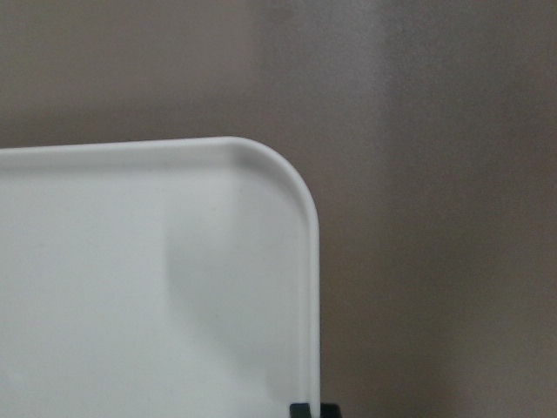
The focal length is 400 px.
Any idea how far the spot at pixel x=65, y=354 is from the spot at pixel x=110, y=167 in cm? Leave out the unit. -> 10.0
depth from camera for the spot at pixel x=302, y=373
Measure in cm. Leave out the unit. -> 19.0
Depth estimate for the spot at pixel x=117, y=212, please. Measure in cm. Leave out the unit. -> 21.0
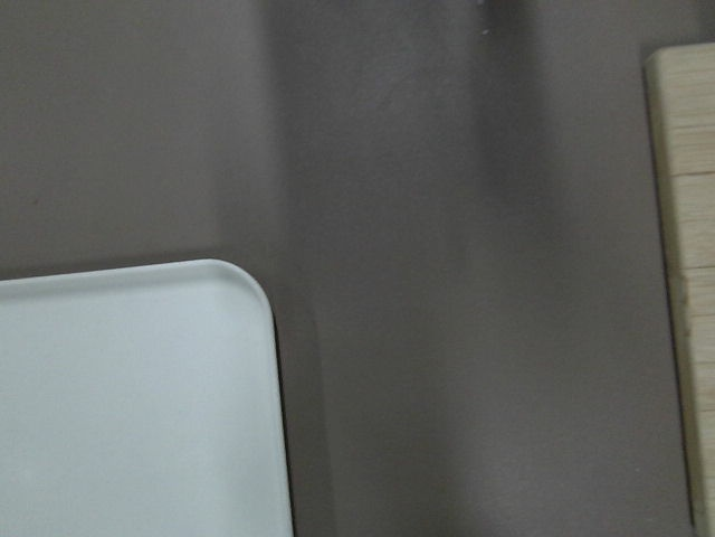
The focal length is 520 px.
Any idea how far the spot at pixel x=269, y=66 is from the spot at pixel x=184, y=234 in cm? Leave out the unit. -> 10.3
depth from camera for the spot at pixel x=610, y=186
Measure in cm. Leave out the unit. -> 25.9
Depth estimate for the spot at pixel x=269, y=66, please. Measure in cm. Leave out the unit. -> 28.4
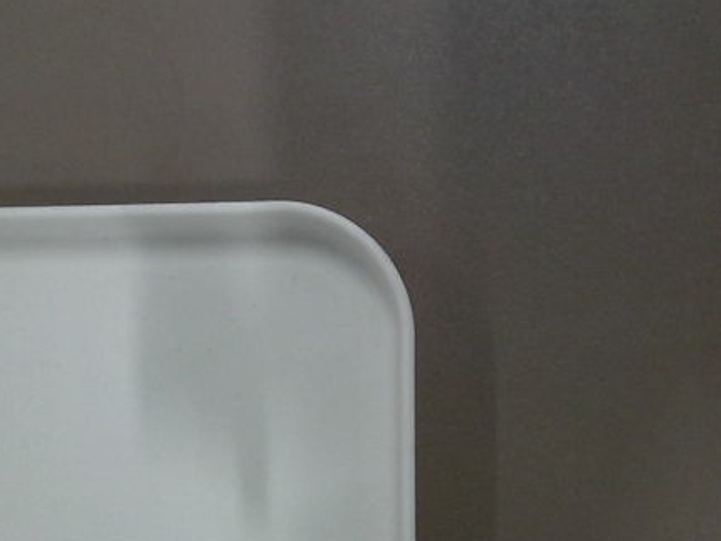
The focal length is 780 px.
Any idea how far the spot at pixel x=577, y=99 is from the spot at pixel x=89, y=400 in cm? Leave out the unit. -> 14.0
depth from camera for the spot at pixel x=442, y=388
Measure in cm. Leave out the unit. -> 18.6
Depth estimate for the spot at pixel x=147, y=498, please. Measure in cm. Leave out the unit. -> 19.3
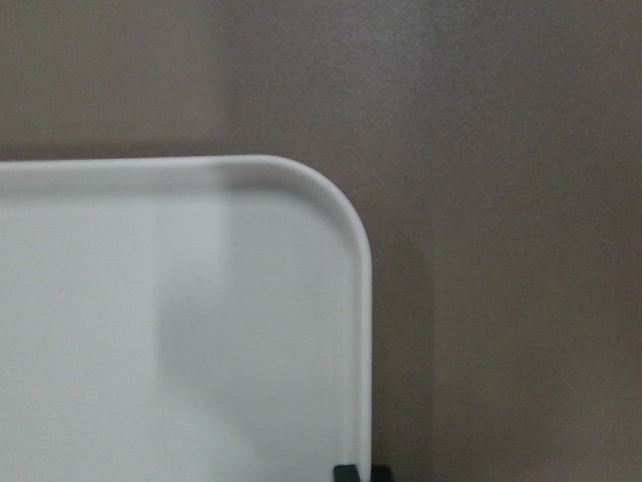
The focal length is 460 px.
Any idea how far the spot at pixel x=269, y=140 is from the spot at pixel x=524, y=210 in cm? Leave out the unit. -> 8.3
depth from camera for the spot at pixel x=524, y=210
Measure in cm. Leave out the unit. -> 14.3
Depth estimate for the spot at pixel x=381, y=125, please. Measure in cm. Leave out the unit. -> 14.7
